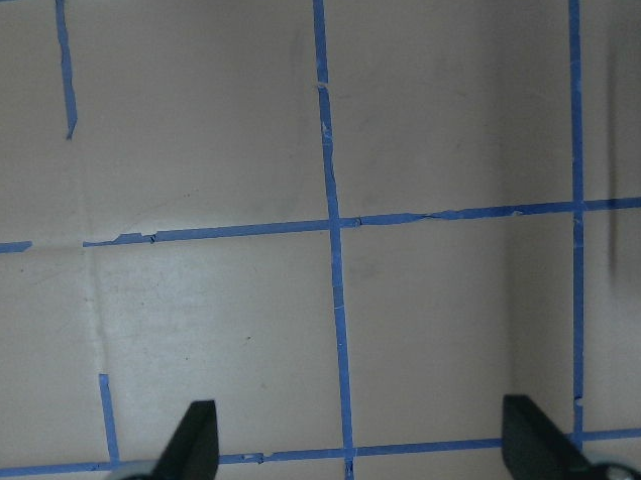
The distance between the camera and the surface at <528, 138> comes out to 444 millimeters.
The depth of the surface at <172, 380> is 478 millimeters.
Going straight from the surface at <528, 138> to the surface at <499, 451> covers 316 millimeters.
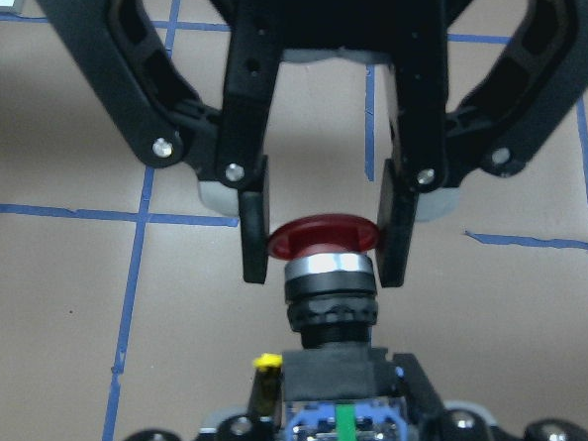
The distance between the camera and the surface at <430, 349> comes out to 443 millimeters.
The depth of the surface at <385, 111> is 513 millimeters.
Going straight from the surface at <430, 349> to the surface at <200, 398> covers 224 millimeters.
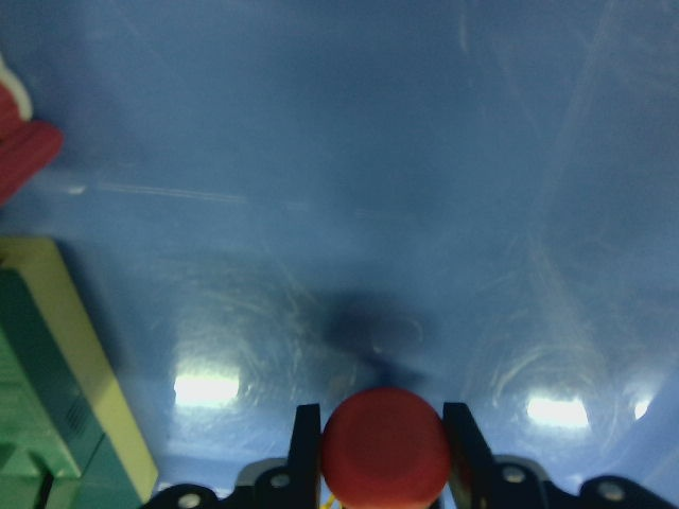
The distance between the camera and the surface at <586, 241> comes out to 126 millimeters.
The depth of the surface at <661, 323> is 142 millimeters.
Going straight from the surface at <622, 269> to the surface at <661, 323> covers 27 millimeters.
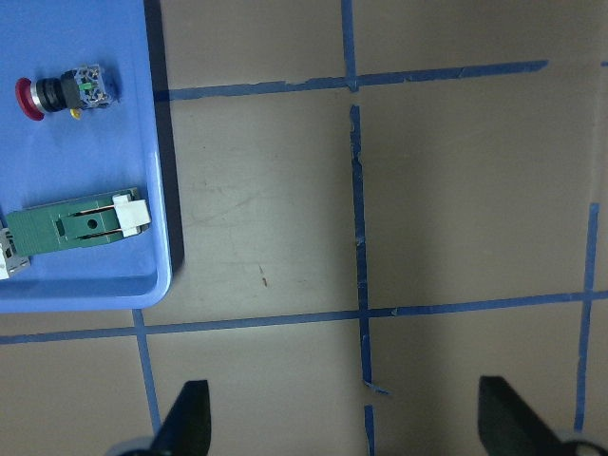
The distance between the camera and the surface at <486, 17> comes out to 402 millimeters.
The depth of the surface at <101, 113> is 418 millimeters.
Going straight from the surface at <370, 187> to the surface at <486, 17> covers 187 millimeters.
